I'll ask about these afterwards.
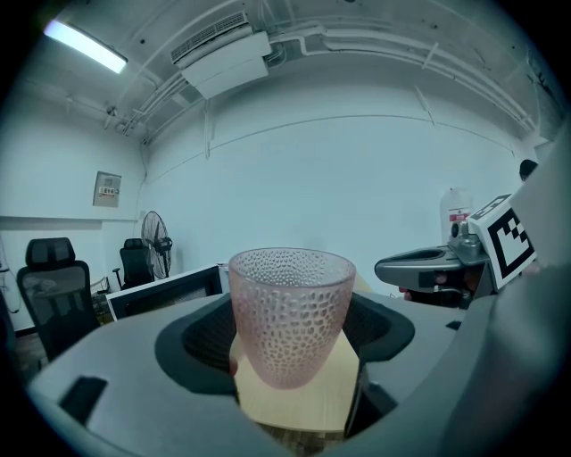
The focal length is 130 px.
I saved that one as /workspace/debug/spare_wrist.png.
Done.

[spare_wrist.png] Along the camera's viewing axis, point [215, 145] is 1.34 metres out.
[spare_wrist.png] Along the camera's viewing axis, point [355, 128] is 1.02 metres out.
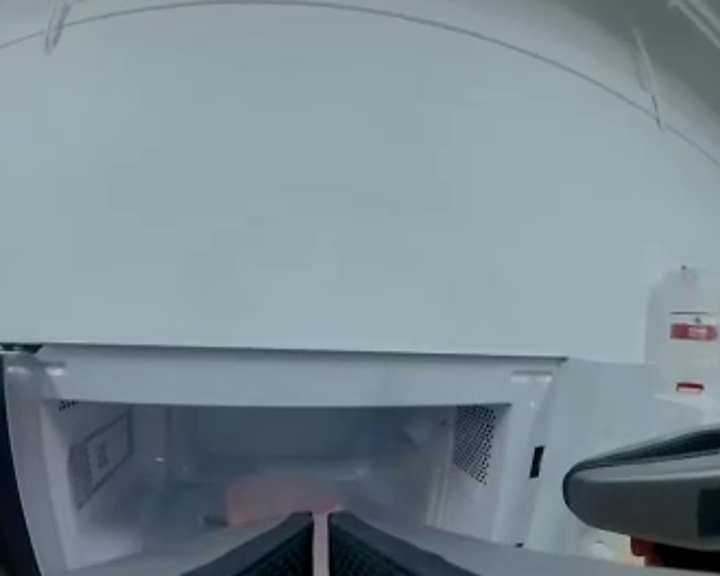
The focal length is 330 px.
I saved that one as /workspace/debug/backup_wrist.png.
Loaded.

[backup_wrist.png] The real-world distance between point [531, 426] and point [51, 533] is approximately 0.30 metres.
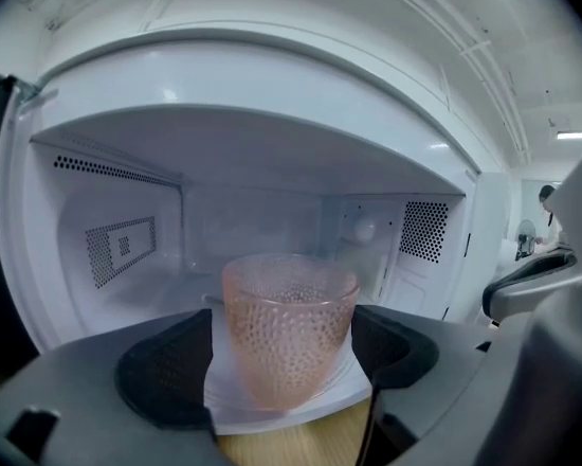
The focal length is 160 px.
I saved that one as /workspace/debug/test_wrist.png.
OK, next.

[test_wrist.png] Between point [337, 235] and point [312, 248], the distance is 0.08 metres.
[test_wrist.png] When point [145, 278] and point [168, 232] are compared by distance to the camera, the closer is point [145, 278].
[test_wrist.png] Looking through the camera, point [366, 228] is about 0.22 metres away.
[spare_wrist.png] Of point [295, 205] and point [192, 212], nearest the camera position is point [295, 205].
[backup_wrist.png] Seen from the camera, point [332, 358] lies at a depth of 0.16 metres.
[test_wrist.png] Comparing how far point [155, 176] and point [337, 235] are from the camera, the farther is point [337, 235].
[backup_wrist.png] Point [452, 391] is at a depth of 0.18 metres.
